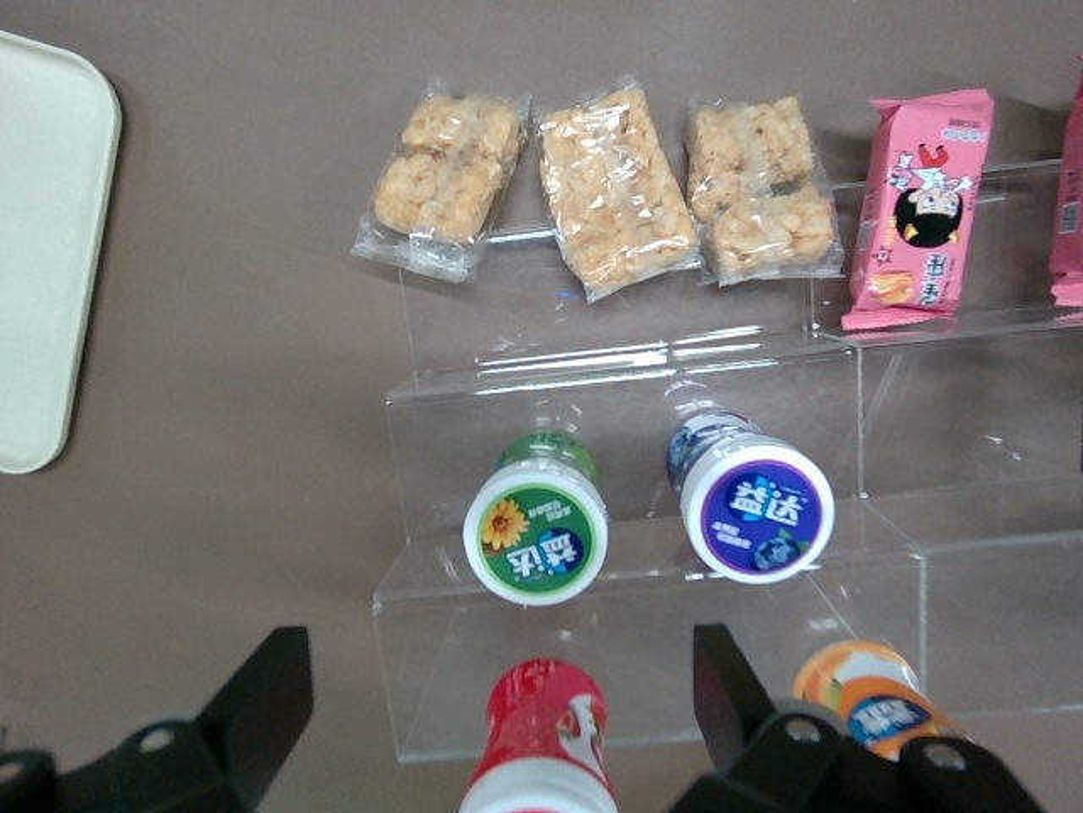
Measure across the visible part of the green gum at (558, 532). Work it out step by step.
Actual span: about 5.5 cm
Edge pixels: (486, 483), (603, 563)
Apparent span = sqrt((603 - 486)^2 + (563 - 483)^2) = 142 px
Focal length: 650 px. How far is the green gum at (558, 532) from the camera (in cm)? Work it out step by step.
Depth = focal length * actual span / apparent span = 650 * 5.5 / 142 = 25.2 cm
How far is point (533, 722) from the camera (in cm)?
24.1
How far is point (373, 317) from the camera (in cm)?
41.0
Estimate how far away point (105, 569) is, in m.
0.44
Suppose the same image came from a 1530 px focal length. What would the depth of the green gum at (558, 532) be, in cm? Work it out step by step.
Depth = focal length * actual span / apparent span = 1530 * 5.5 / 142 = 59.3 cm
